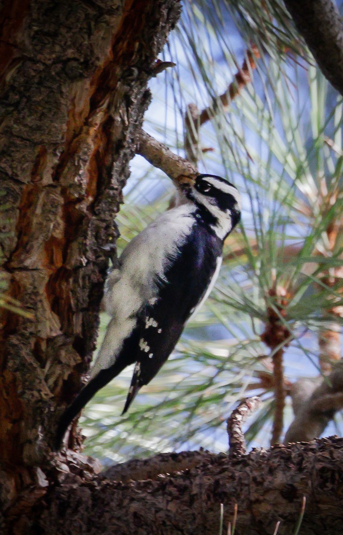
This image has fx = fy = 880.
How far back from the lens is the spot at pixel (68, 177) in cm? Digits only.
Answer:
55.1
Can you tell how far the small twig at pixel (276, 348) is from the camera in cm? Digits only.
Answer:
60.4
What's the z-distance of the spot at pixel (49, 140) from the camera in cm? Digits only.
Answer:
53.8
What distance separates the spot at pixel (77, 47) from the camera in cm? Digits only.
Answer:
53.5
distance camera the spot at pixel (45, 338)
I need it in cm. Digits only.
Answer:
55.6
